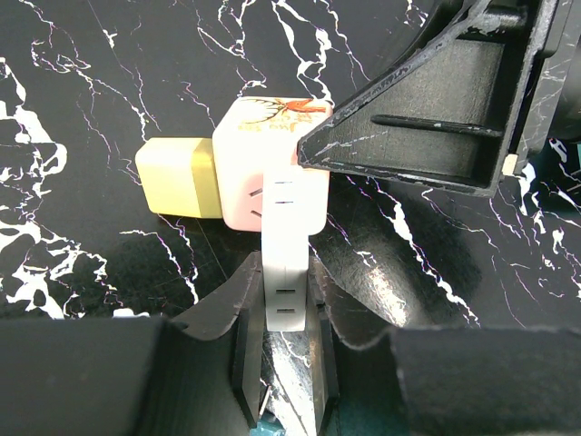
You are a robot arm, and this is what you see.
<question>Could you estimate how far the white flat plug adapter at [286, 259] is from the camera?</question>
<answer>~12.7 cm</answer>
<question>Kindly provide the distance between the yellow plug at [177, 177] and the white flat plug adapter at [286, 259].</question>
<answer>~8.4 cm</answer>
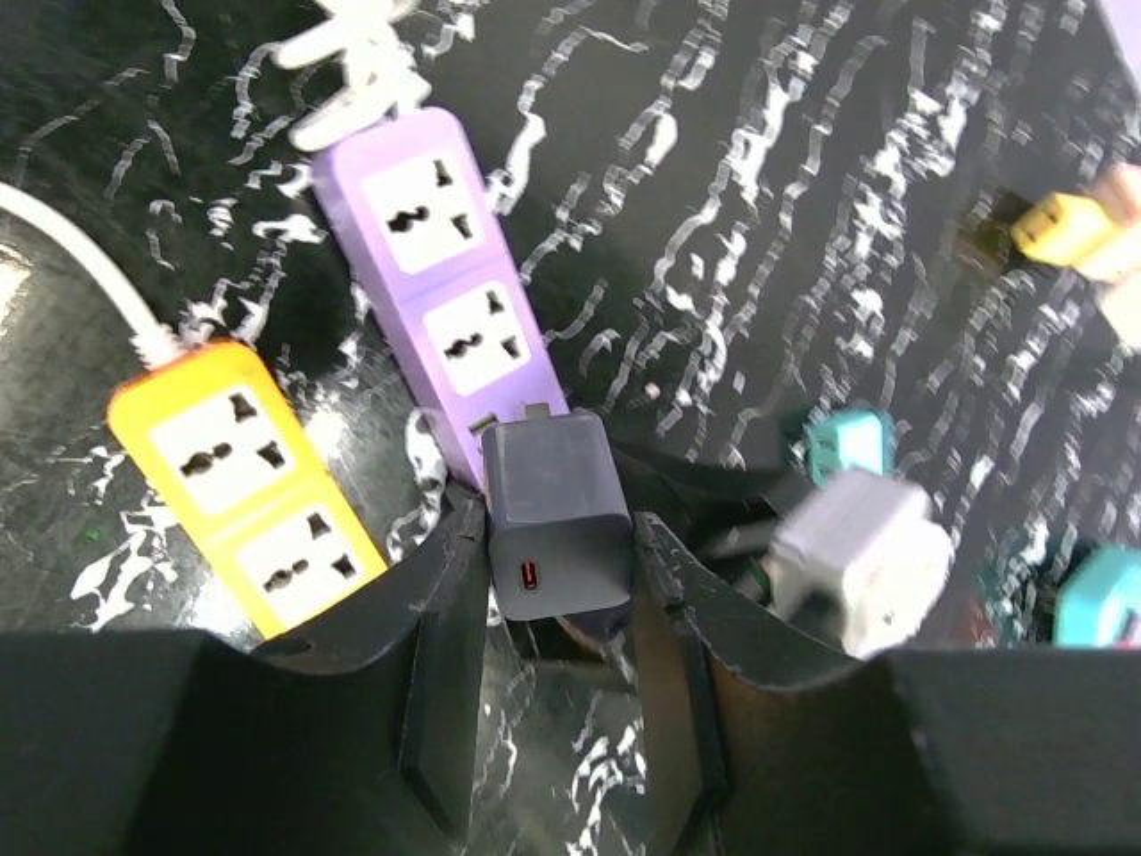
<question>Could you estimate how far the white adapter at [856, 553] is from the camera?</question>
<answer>~16.9 cm</answer>
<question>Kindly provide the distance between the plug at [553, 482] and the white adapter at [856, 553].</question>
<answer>~8.2 cm</answer>
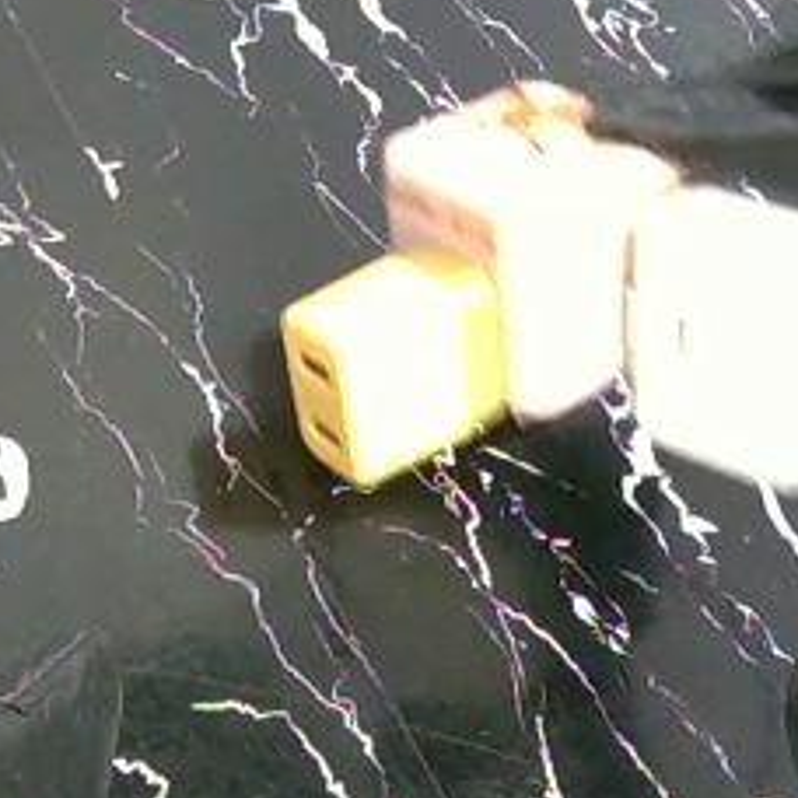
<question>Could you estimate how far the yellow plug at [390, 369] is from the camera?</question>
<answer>~30.0 cm</answer>
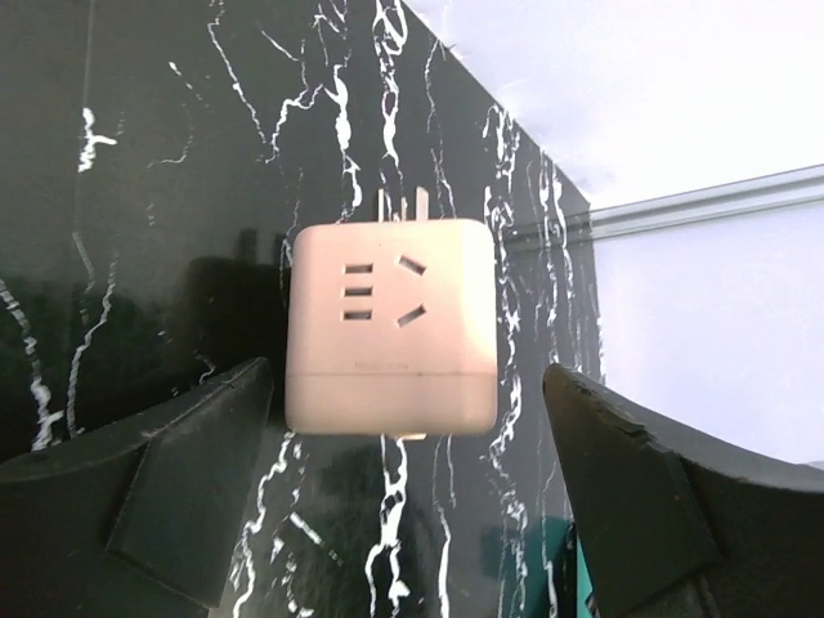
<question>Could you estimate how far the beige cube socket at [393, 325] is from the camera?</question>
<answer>~12.8 cm</answer>
